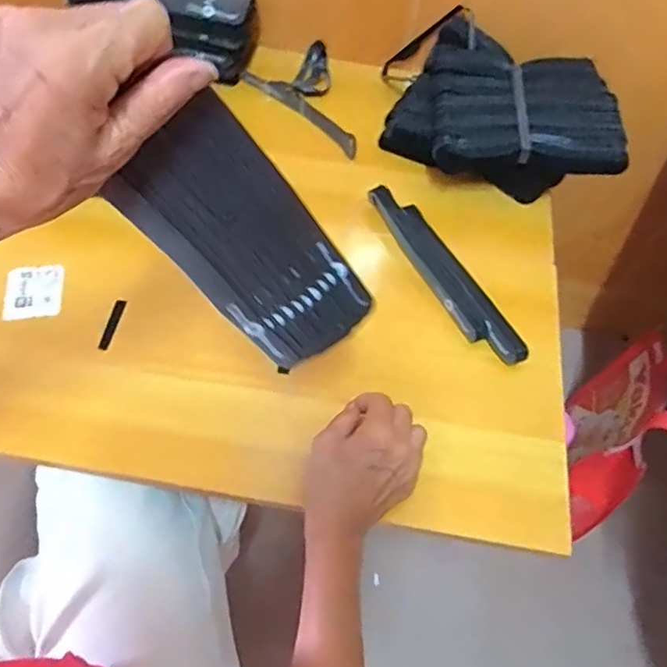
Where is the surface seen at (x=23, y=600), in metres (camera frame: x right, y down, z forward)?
(-0.255, 0.220, 0.491)

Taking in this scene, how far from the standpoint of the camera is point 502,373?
0.539 metres

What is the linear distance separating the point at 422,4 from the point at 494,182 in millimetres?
255

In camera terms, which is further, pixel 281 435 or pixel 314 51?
pixel 314 51

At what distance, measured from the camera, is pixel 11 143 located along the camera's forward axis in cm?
22.8

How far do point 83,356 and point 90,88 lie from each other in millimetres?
345

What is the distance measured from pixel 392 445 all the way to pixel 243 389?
160 millimetres

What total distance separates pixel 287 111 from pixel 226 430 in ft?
1.349

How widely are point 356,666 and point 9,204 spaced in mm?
323

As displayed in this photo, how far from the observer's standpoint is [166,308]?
55.0 cm

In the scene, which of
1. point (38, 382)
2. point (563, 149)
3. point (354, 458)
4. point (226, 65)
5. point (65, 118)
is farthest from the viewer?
point (226, 65)

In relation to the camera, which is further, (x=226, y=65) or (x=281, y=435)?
(x=226, y=65)

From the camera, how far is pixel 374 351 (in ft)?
1.824

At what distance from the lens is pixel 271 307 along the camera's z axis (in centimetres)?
36.1

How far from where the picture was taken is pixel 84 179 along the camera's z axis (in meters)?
0.250

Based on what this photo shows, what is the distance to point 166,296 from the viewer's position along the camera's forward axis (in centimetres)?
55.4

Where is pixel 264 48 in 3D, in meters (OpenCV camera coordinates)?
(-0.094, -0.386, 0.805)

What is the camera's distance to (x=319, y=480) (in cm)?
44.2

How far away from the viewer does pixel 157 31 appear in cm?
23.0

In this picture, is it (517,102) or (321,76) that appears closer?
(517,102)

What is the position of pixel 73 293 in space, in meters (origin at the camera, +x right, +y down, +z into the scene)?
(-0.243, -0.037, 0.558)

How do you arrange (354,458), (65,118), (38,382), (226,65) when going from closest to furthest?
(65,118), (354,458), (38,382), (226,65)

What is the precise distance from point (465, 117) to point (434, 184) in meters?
0.077
